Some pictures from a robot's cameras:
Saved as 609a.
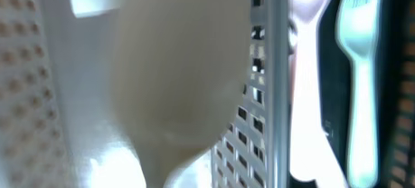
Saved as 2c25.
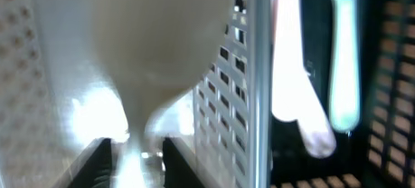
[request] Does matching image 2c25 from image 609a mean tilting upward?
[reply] no
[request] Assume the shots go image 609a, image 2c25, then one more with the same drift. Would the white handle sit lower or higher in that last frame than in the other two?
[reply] higher
